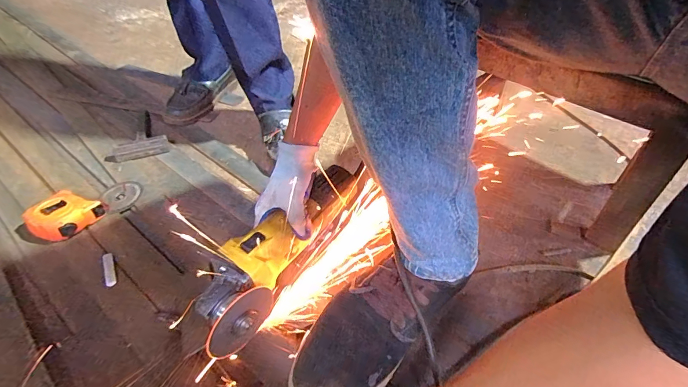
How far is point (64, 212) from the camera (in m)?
0.588
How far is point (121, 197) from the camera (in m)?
0.665
